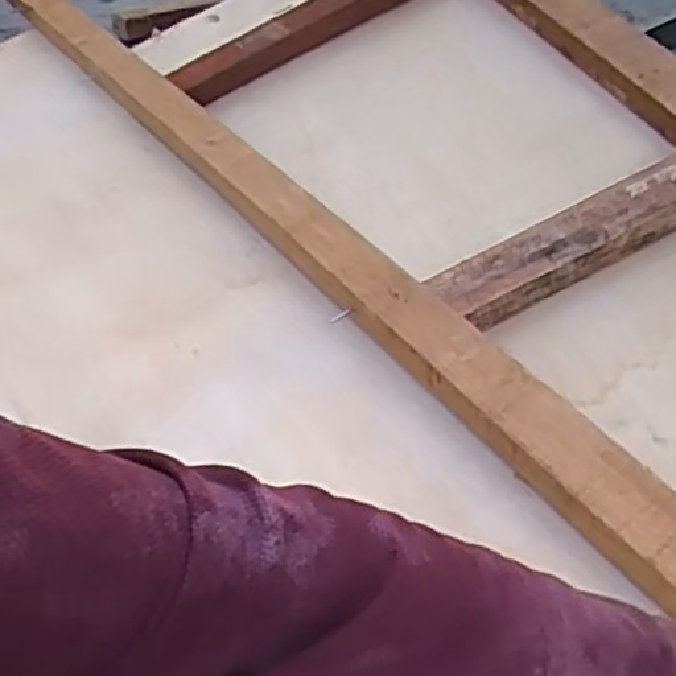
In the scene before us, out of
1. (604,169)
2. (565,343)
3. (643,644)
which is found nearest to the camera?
(643,644)

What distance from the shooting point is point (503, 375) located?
63.9 cm

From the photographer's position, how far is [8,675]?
0.710 ft

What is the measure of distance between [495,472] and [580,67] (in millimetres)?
511

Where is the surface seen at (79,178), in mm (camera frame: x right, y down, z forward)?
(-298, -184, 954)

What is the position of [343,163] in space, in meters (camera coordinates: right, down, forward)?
(0.007, -0.201, 0.948)

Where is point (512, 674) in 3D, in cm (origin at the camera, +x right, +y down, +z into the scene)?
(6.0, 11.5, 29.5)

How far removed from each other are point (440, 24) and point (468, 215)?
1.090 ft

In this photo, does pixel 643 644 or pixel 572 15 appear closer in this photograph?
pixel 643 644

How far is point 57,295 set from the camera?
84.7 cm

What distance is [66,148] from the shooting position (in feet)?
3.30

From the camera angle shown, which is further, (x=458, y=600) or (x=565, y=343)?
(x=565, y=343)

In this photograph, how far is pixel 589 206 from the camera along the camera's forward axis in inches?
31.08

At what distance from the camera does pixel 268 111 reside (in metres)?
1.05

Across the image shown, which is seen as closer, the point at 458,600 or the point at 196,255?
the point at 458,600

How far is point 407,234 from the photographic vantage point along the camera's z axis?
2.815ft

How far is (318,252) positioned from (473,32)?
1.392 ft

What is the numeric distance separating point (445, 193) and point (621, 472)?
38.8 centimetres

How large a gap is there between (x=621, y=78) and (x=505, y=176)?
0.18 metres

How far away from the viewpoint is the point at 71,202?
36.97 inches

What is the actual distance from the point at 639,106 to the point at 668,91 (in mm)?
33

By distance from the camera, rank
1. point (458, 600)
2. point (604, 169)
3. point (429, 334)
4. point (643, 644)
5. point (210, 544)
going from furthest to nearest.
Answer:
point (604, 169) → point (429, 334) → point (643, 644) → point (458, 600) → point (210, 544)

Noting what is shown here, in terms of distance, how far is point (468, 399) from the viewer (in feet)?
2.10
